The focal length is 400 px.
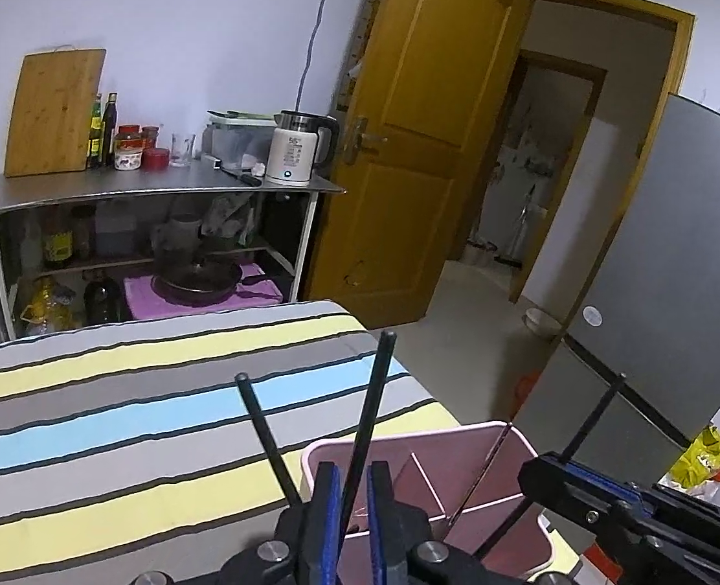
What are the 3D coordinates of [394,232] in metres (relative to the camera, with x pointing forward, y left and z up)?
(1.760, -0.152, 0.267)

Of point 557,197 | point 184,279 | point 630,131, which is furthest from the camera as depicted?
point 557,197

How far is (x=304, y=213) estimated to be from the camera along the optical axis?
133.9 cm

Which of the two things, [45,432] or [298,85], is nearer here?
[45,432]

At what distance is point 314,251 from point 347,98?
663 mm

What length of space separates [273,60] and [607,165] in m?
2.229

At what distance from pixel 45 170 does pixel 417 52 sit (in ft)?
4.499

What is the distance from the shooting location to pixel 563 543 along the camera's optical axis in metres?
0.304

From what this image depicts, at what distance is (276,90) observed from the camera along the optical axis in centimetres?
145.3

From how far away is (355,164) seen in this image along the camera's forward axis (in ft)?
4.700

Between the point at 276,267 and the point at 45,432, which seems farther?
the point at 276,267

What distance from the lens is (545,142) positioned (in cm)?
335.6

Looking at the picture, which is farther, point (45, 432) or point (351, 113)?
point (351, 113)

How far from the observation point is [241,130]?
1258mm

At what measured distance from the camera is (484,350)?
7.079 ft

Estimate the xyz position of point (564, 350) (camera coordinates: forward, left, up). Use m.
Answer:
(1.027, -0.584, -0.145)

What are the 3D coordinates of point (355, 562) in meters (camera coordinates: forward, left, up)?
(0.172, 0.002, -0.139)

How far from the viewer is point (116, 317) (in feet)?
4.352

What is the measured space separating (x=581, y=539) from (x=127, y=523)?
4.285ft

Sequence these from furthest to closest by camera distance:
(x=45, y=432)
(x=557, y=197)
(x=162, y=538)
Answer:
(x=557, y=197) > (x=45, y=432) > (x=162, y=538)

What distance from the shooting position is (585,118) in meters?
2.358

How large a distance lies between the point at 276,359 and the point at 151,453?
200mm

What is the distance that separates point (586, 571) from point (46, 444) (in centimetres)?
54.1
